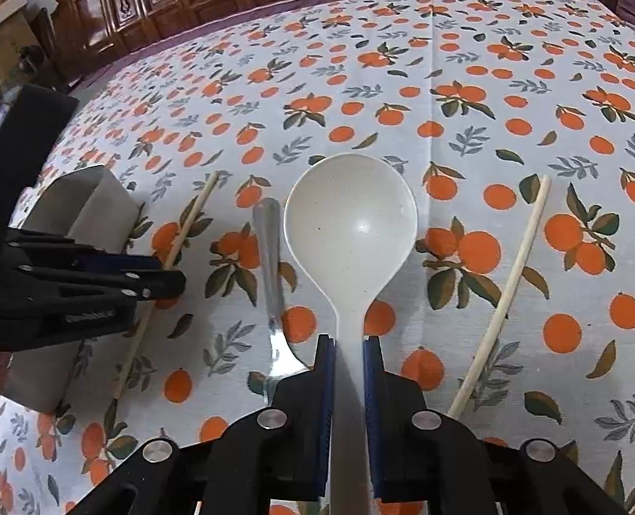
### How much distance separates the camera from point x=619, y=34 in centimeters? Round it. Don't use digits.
twenty-nine centimetres

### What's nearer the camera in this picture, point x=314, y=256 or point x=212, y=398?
point x=314, y=256

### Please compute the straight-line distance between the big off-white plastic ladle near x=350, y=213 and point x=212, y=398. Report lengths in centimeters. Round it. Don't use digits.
twelve centimetres

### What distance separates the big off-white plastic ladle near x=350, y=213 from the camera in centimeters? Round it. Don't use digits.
fifteen centimetres

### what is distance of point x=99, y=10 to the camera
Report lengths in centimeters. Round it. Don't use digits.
one hundred twenty-four centimetres

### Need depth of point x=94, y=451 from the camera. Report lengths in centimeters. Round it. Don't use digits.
eighteen centimetres

